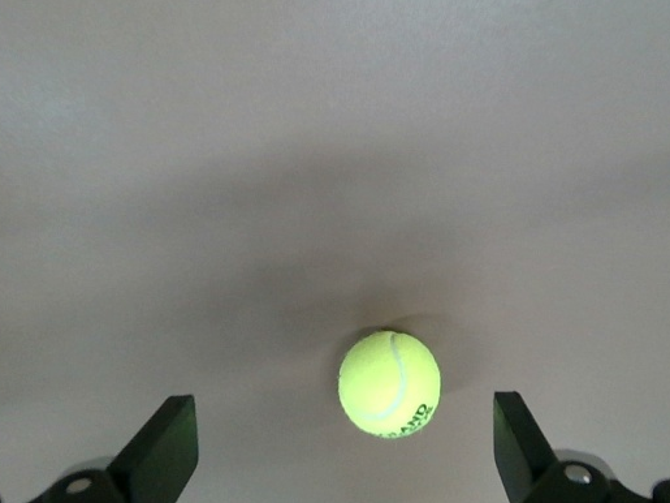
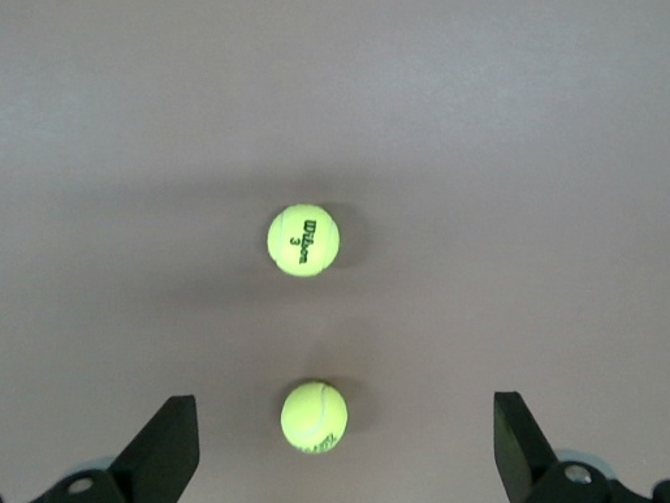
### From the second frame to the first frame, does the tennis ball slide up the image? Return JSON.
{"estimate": "no"}

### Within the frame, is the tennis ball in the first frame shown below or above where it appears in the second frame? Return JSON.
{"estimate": "below"}

